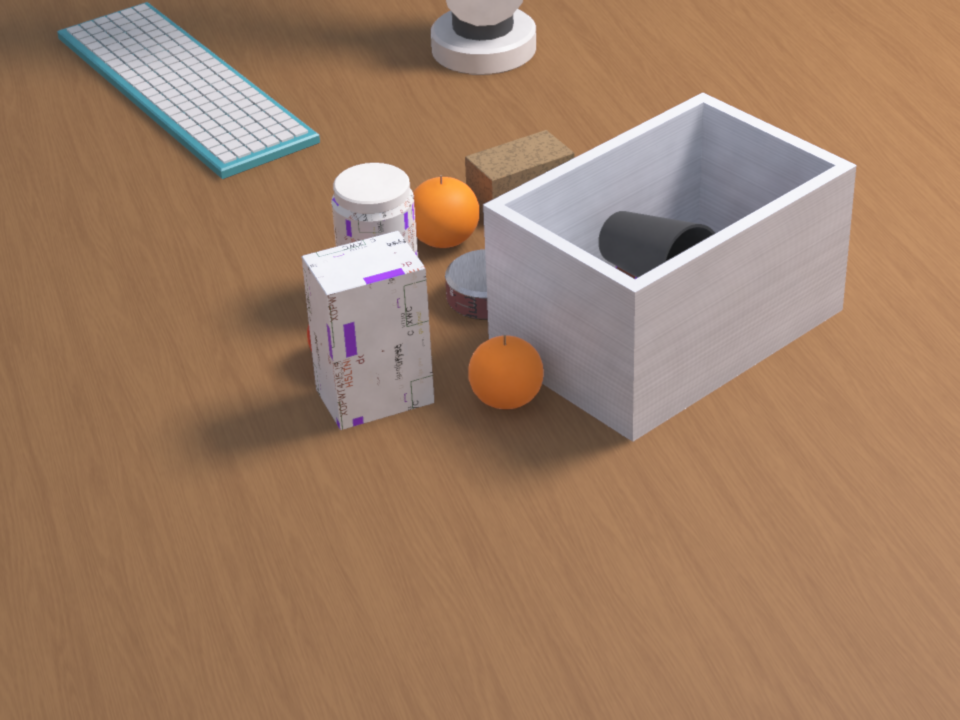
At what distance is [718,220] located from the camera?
2014 mm

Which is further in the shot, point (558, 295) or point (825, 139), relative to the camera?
point (825, 139)

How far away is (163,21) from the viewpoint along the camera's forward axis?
247.2cm

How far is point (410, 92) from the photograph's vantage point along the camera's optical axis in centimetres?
233.6

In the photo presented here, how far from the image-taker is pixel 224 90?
2.32 m

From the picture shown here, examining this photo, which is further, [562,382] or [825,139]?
[825,139]

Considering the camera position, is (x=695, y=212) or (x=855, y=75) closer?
(x=695, y=212)

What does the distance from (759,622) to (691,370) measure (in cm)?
29.6

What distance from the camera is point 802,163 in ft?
6.17

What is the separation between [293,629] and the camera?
63.55 inches

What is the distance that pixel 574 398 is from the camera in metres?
1.84

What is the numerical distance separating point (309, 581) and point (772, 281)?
0.53 metres

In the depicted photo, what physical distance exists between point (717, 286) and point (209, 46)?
938mm

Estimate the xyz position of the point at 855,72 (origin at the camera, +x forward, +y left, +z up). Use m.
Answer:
(2.336, -0.455, 0.348)

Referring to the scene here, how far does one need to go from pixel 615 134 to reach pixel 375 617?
2.686 ft

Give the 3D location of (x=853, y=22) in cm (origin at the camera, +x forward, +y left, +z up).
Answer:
(243.9, -47.2, 42.7)

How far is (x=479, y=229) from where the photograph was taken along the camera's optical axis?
2090mm

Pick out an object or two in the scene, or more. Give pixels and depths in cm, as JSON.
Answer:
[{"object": "keyboard", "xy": [188, 90], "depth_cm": 232.5}]
